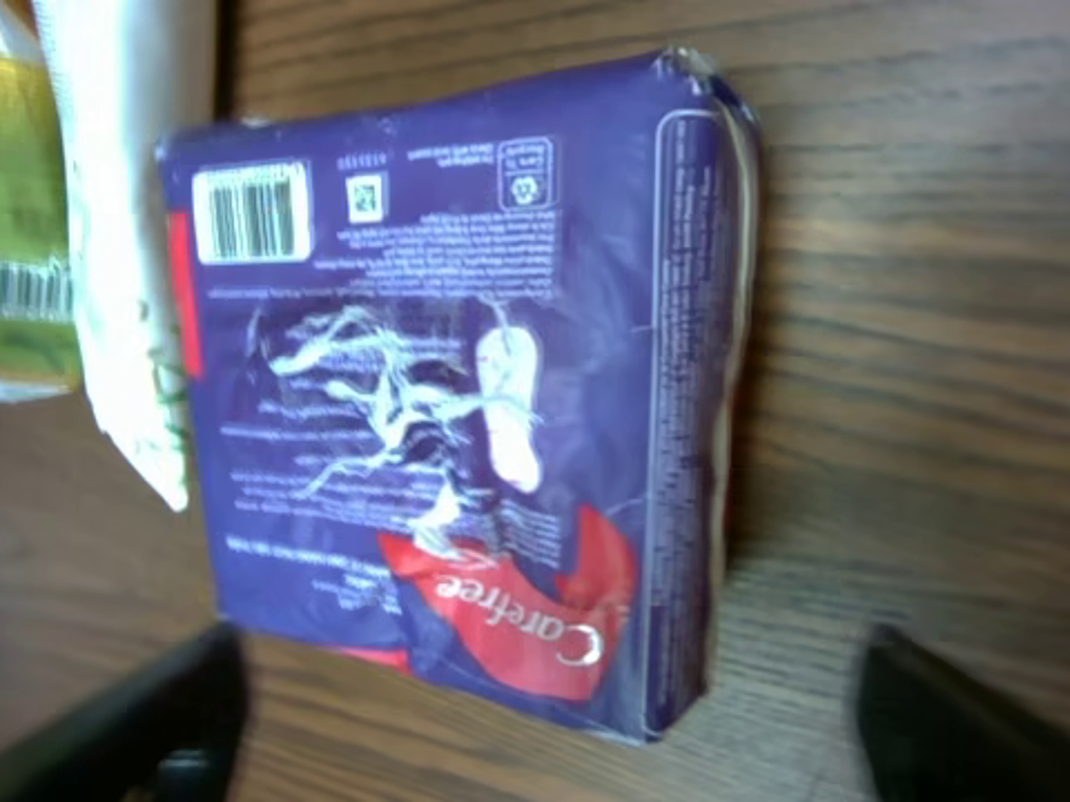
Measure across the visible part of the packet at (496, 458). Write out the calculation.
Physical size ≈ 11.8 cm
Edges: (449, 102), (530, 711)
Apparent size = √((530 - 449)² + (711 - 102)²) = 614 px
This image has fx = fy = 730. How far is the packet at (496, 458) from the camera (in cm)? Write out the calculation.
Distance from the camera = focal length × physical size / apparent size = 730 × 11.8 / 614 = 14.0 cm
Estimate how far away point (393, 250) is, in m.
0.138
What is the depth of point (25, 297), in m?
0.248
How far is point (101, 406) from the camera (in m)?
0.237
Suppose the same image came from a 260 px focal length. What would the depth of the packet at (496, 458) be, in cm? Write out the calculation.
Distance from the camera = focal length × physical size / apparent size = 260 × 11.8 / 614 = 5.0 cm
